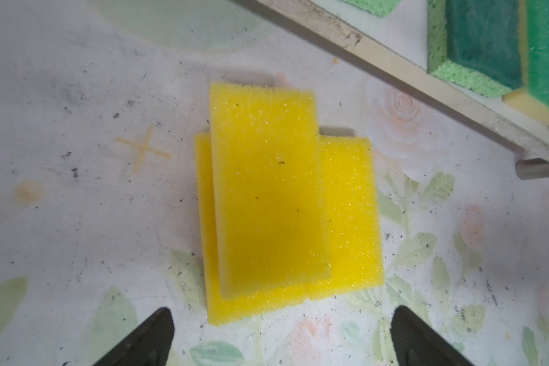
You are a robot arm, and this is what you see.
- If the gripper ignored the item closer to the image's bottom edge, which of the green sponge at (473, 36) or the yellow sponge at (268, 185) would it pick?
- The green sponge.
- Sweeping your eyes across the image from right to left, which do you reach first, the yellow sponge at (268, 185) or the green sponge at (473, 36)?
- The green sponge.
- If the photo is cropped starting at the upper edge, would the yellow sponge at (268, 185) be removed before the green sponge at (473, 36)?
- No.
- For the green sponge at (473, 36) to stay on its side of the gripper but get farther away, must it move left or right in the camera's view?
- Right.
